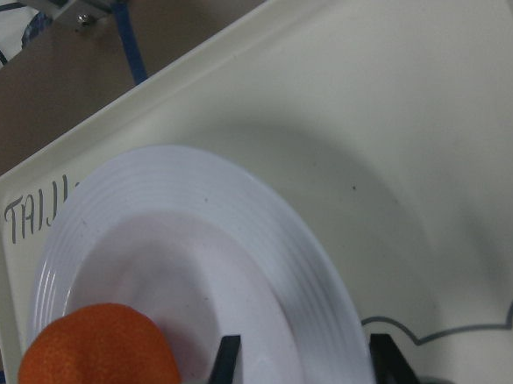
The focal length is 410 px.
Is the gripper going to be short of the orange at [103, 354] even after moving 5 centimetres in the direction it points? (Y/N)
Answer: N
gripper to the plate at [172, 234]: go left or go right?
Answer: Left
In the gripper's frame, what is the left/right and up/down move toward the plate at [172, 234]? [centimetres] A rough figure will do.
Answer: Left by 7 centimetres / up by 4 centimetres
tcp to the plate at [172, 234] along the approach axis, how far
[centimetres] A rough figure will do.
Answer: ~6 centimetres
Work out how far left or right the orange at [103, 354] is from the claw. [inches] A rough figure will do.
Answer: Left by 3 inches
